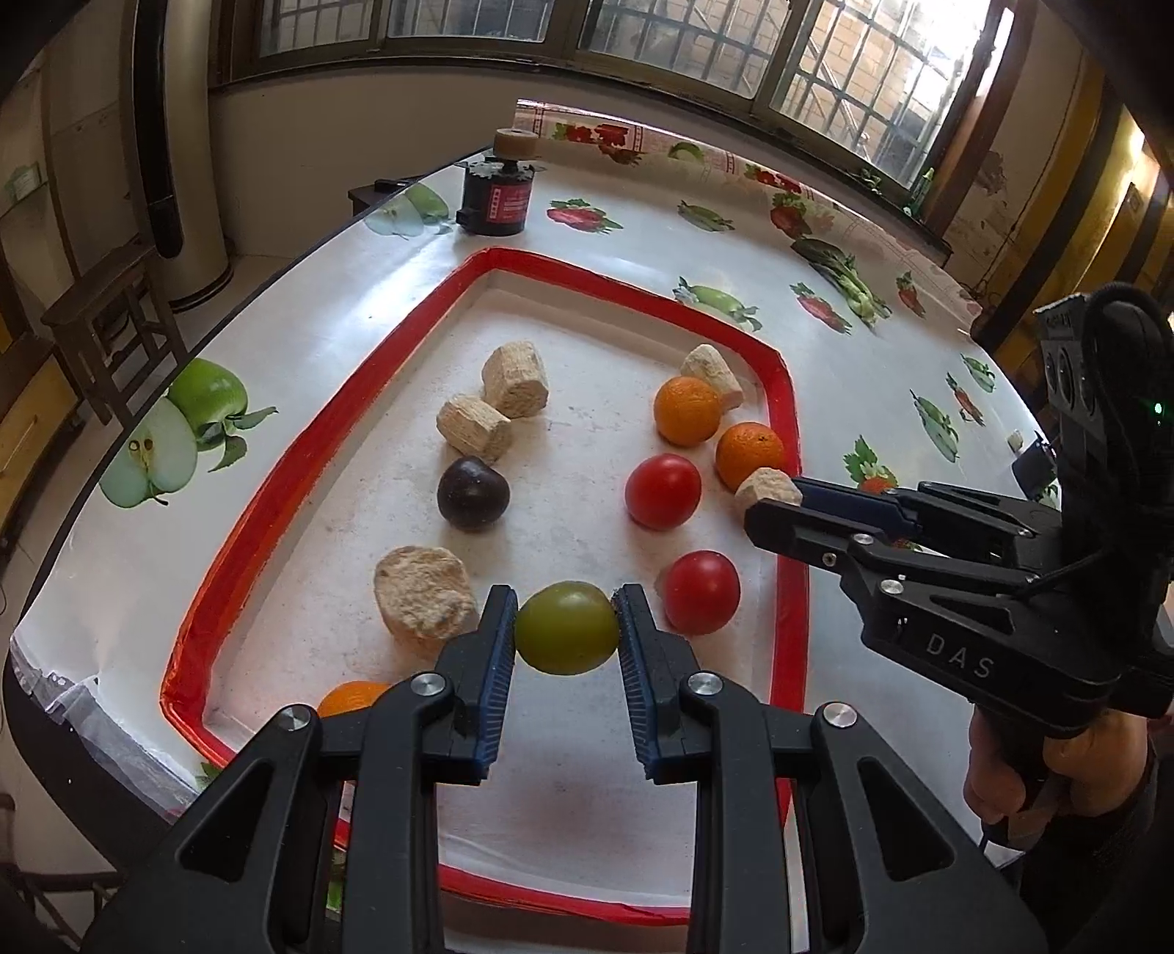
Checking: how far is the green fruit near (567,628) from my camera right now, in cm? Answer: 10.8 cm
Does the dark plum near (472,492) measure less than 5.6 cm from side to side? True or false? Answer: true
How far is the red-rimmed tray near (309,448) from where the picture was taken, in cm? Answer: 15.6 cm
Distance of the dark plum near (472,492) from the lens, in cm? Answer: 16.4 cm
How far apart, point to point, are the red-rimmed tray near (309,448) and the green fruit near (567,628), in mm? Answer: 121 mm
